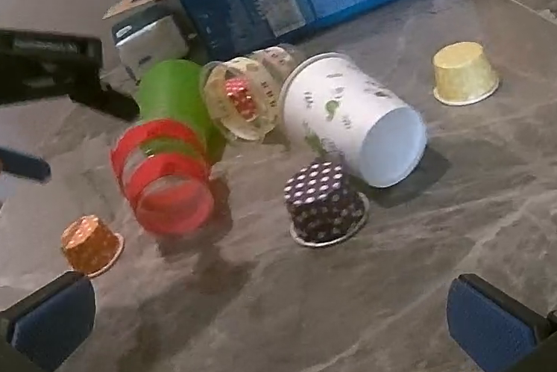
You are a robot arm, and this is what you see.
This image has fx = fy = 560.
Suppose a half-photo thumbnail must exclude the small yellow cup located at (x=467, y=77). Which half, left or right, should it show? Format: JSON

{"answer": "left"}

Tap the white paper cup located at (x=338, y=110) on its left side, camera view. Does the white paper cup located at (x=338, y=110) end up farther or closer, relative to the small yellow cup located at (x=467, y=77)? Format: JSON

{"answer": "closer"}

